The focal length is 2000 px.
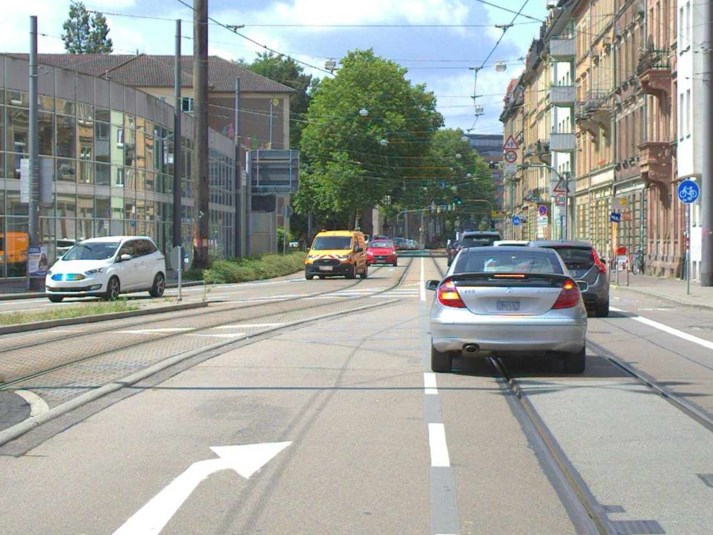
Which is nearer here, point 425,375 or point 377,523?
point 377,523

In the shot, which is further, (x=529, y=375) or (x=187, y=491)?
(x=529, y=375)

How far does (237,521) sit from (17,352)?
15.9 metres

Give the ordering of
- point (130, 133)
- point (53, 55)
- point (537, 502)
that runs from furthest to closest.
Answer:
point (130, 133) → point (53, 55) → point (537, 502)

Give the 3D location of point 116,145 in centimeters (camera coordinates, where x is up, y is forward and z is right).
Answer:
(429, 7061, -850)

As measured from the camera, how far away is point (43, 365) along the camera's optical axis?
23892 mm

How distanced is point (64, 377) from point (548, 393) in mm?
5485

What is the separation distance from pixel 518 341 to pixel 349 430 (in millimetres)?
5269

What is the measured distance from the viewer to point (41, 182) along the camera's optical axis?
2275 inches

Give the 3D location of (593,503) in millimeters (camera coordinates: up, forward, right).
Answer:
(-1413, 12034, 1429)

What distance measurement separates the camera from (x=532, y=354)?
68.7 ft

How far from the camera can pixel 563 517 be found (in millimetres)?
11250

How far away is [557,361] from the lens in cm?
2100

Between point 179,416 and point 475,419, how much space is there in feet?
8.30

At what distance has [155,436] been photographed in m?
15.3

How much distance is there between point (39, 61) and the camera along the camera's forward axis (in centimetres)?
6376

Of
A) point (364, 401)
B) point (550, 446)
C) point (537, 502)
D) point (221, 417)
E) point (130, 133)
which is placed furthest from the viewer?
point (130, 133)

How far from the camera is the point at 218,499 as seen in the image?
1173cm

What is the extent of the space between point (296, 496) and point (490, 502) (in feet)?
3.78

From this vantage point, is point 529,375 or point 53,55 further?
point 53,55

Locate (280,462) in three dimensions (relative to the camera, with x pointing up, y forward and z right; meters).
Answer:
(-1.33, 13.69, -0.52)

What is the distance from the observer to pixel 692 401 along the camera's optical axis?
19.2m

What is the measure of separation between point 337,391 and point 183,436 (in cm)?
490
